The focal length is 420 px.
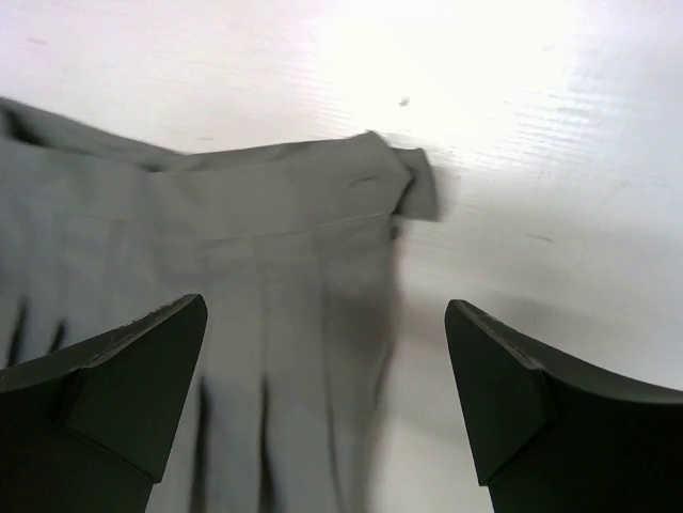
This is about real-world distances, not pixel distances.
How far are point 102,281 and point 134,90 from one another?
133mm

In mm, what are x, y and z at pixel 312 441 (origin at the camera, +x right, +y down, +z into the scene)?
(-19, 115, 266)

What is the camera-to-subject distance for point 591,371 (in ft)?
0.272

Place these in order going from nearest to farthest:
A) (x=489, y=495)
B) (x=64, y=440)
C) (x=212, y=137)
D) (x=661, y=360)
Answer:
1. (x=64, y=440)
2. (x=489, y=495)
3. (x=661, y=360)
4. (x=212, y=137)

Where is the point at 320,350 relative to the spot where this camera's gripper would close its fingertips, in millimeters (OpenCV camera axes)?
(-6, 35, 98)

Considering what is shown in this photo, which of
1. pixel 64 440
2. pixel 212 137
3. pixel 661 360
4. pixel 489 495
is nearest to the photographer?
pixel 64 440

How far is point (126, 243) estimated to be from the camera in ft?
0.928

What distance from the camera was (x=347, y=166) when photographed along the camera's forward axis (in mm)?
219

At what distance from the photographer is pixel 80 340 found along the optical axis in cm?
30.8

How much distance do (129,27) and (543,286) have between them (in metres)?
0.284

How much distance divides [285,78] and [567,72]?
138mm

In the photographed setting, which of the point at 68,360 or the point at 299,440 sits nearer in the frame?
the point at 68,360

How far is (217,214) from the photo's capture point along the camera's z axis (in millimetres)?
254

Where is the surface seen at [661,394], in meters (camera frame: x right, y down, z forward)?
(0.050, 0.021, 0.065)

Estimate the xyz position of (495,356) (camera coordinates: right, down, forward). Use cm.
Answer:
(3.8, 2.3, 10.4)

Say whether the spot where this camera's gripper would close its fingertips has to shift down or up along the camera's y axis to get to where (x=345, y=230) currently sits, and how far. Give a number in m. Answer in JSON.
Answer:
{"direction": "up", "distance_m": 0.034}

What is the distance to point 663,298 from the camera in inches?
7.33

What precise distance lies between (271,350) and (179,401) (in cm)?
12.6

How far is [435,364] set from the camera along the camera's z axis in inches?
9.09

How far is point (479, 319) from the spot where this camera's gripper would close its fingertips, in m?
0.055

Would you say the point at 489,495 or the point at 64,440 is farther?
the point at 489,495

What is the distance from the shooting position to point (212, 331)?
0.270 m

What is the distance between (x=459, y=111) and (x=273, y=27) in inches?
4.35

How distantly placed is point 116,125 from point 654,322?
32.6cm

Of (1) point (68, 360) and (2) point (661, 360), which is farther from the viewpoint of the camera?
(2) point (661, 360)

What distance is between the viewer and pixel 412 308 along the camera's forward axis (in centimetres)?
22.8

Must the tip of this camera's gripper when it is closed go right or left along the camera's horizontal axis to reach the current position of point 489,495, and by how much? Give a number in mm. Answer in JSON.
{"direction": "right", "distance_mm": 45}
